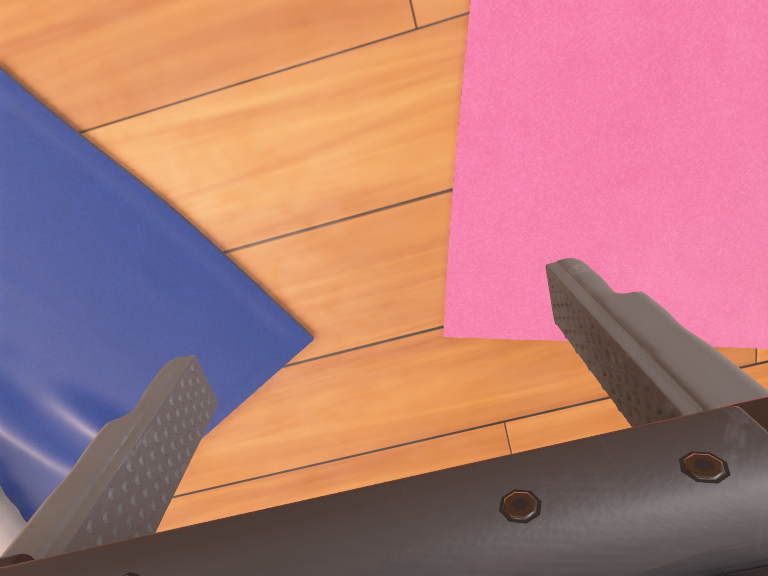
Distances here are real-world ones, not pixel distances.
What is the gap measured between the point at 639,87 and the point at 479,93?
111mm

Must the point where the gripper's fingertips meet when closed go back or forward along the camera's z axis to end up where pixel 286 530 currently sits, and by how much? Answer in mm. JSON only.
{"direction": "back", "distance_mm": 92}

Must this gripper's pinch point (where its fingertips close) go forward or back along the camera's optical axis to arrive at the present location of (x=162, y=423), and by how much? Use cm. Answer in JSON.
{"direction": "back", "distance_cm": 2.6}

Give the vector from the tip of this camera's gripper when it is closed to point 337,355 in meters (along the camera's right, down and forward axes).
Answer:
(-0.036, 0.042, 0.267)

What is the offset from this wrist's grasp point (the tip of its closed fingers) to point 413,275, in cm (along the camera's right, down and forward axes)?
(2.7, -2.5, 23.9)

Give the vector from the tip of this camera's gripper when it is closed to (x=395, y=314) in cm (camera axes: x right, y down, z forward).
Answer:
(1.3, 0.6, 25.2)

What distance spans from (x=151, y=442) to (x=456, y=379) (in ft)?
1.101

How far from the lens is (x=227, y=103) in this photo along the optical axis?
34.3 centimetres

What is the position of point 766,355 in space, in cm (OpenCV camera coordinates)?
(33.0, 5.8, 42.7)

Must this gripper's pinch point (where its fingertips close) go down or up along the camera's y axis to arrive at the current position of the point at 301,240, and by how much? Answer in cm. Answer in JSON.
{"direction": "up", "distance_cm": 5.2}

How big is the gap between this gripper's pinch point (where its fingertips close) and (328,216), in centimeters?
23.4

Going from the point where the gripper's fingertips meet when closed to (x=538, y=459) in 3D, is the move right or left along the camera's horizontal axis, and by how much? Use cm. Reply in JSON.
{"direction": "right", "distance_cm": 2.3}

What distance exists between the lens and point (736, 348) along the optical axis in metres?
0.424

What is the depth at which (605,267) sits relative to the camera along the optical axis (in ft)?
1.285

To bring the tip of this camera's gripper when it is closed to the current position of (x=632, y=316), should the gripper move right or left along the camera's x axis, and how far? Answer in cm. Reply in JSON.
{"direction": "right", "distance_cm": 5.8}

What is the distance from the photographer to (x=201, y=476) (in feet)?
1.548

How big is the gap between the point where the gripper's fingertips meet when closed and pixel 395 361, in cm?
27.4

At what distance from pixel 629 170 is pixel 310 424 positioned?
1.102 feet

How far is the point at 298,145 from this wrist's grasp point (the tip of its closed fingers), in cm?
23.9

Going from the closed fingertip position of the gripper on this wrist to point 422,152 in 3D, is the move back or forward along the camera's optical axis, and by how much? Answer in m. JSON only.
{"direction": "forward", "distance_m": 0.202}
